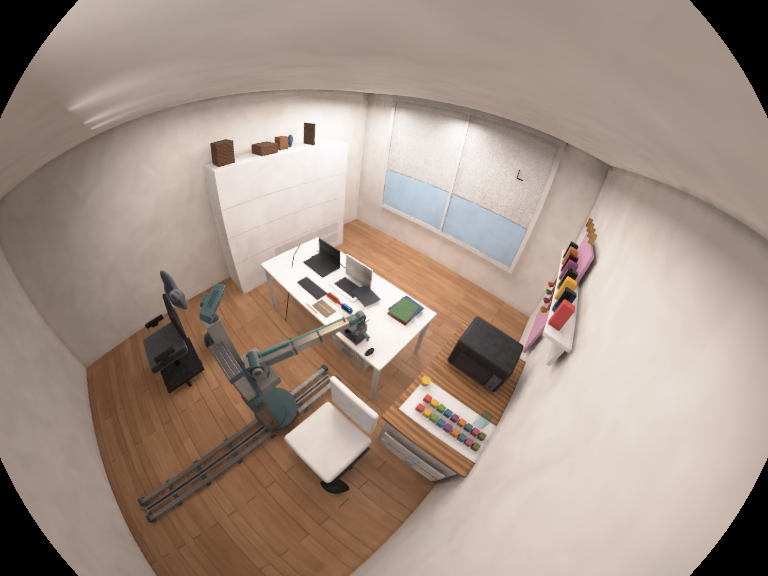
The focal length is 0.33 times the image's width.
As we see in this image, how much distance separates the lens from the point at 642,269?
0.698 m

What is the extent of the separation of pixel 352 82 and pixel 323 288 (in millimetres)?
1987

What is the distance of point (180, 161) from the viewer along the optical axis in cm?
206.5

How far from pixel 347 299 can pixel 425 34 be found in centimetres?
236.2

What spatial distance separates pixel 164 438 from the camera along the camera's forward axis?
1625mm

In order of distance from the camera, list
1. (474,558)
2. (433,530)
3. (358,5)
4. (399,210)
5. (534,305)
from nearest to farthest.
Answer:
1. (358,5)
2. (474,558)
3. (433,530)
4. (534,305)
5. (399,210)

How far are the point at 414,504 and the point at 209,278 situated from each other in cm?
396.3

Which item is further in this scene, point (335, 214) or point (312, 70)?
point (335, 214)

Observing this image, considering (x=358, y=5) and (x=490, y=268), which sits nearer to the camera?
(x=358, y=5)

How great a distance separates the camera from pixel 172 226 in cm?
239.8

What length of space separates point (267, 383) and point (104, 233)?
2777mm

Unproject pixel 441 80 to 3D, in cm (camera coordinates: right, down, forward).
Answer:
(24.8, -89.4, 81.3)

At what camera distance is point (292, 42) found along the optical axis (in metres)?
0.346

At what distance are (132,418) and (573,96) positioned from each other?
4099 millimetres

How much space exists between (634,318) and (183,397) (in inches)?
146.24

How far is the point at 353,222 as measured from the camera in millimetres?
5264

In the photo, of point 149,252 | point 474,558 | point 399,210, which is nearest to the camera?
point 474,558

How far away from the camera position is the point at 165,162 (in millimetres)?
1909

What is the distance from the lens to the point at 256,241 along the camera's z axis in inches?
121.49

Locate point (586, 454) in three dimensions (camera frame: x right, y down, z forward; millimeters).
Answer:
(627, 516, 481)

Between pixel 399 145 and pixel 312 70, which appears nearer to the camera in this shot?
pixel 312 70

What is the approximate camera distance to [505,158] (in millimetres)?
2817

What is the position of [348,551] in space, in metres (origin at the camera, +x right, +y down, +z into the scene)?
(-0.302, 2.245, 1.298)
